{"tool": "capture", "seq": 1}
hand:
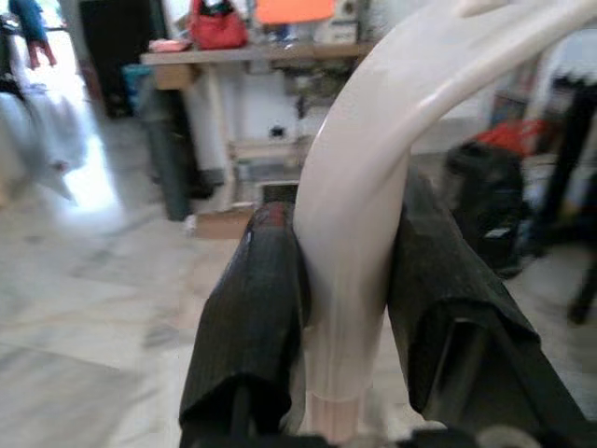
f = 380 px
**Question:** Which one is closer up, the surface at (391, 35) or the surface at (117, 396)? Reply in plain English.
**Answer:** The surface at (391, 35) is in front.

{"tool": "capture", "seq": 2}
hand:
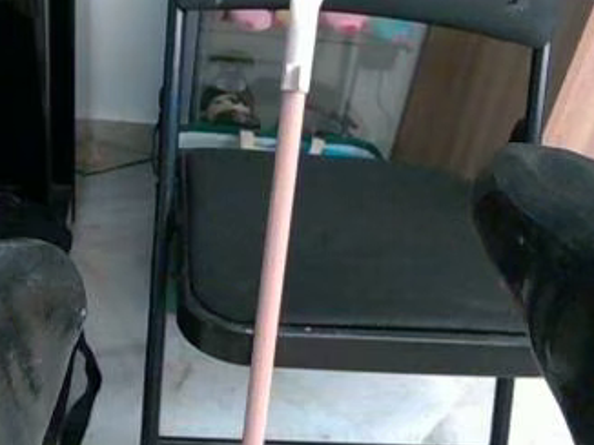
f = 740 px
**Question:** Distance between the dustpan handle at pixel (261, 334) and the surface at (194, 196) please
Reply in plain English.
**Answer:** It's about 23.6 cm.

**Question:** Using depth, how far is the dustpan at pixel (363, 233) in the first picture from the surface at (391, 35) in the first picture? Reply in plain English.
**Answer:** Estimated: 3.5 cm.

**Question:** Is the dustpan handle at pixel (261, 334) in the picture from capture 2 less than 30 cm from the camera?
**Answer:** No.

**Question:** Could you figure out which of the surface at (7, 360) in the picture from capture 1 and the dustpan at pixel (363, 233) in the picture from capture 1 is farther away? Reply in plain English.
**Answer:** That's the surface at (7, 360) in the picture from capture 1.

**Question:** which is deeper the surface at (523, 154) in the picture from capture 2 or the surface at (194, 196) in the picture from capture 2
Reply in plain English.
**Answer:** It would be the surface at (194, 196) in the picture from capture 2.

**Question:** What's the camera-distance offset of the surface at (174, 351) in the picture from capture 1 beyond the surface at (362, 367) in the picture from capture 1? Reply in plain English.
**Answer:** Roughly 92.4 cm farther from the camera.

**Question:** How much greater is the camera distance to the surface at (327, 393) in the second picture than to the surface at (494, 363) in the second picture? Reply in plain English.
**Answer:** Estimated 44.4 cm.

